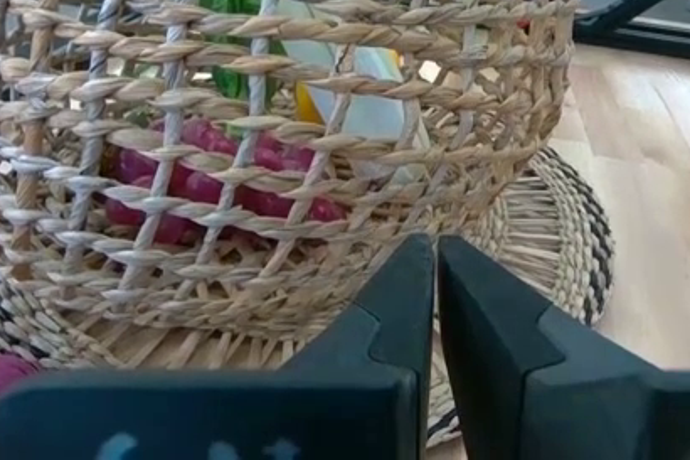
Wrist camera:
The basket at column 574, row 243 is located 0.201 metres from the end effector's fingertips.
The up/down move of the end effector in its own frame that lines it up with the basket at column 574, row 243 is 0.084 metres down.
